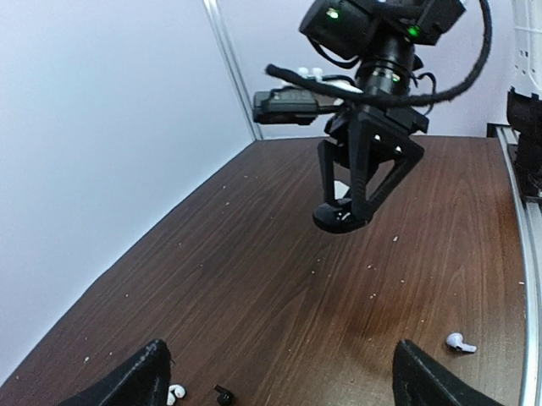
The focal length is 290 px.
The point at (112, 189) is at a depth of 56.4 cm.
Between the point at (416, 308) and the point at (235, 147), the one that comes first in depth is the point at (416, 308).
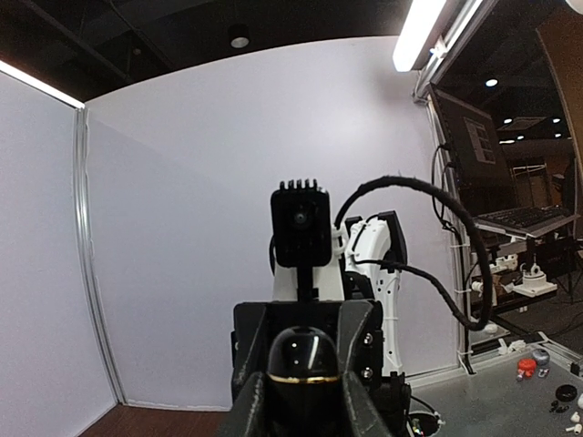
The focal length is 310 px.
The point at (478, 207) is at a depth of 62.9 cm.
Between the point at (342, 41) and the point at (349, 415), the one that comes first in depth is the point at (349, 415).
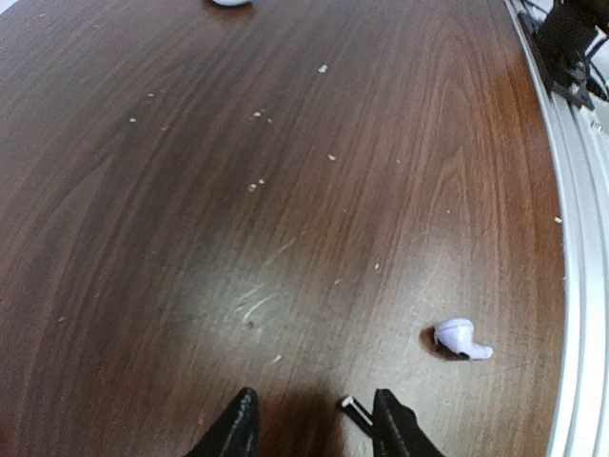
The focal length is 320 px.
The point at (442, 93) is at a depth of 19.8 cm.
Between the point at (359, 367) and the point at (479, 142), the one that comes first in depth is the point at (359, 367).
